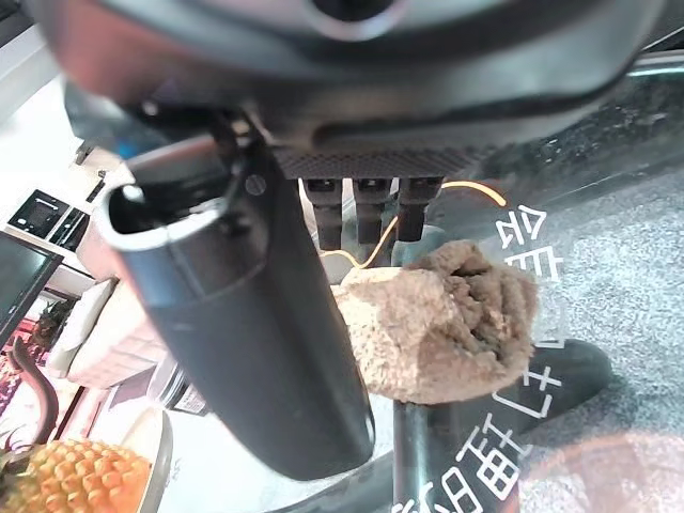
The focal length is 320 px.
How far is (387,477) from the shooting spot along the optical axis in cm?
17.6

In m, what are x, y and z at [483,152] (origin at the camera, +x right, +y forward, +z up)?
(0.029, 0.065, 0.023)

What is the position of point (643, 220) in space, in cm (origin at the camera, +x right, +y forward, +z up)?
(12.9, 13.6, 1.9)

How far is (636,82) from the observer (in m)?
0.17

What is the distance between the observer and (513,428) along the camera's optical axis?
0.14 meters

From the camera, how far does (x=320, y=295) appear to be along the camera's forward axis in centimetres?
6.7

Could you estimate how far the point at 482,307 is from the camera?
0.12m

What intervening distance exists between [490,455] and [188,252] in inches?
5.89

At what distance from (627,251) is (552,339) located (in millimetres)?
48

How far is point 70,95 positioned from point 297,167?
0.04 metres

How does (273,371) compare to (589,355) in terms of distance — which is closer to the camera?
(273,371)

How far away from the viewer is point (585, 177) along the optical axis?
6.54 inches

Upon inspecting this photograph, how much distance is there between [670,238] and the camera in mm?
126

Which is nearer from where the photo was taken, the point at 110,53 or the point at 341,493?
the point at 110,53

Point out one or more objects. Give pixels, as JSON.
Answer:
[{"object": "cloth", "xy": [445, 322]}]

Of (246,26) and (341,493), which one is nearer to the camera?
(246,26)

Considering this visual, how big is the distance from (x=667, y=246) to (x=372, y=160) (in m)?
0.14

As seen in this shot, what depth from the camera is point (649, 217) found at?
0.14 metres
